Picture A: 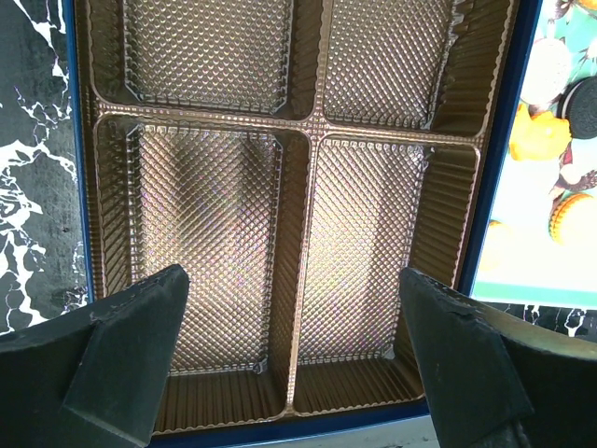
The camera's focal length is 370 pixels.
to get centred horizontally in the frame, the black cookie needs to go left.
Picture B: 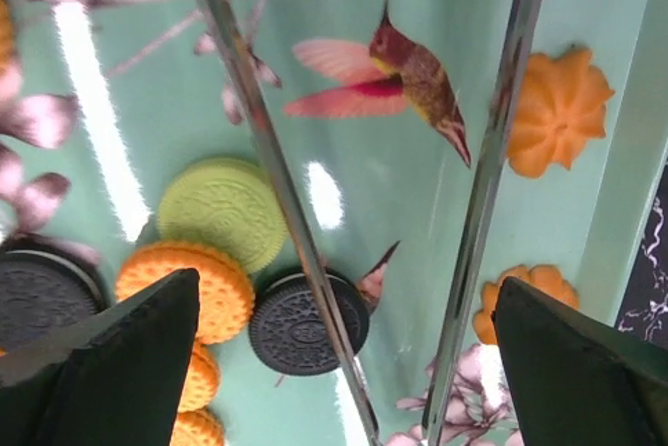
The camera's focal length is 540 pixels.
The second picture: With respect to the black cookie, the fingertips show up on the right side of the frame.
